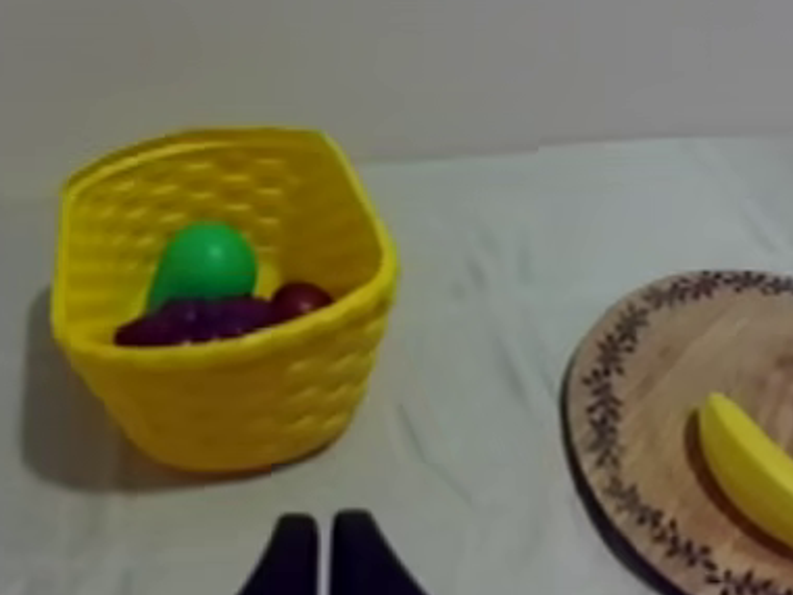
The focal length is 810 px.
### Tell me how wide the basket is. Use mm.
about 186 mm

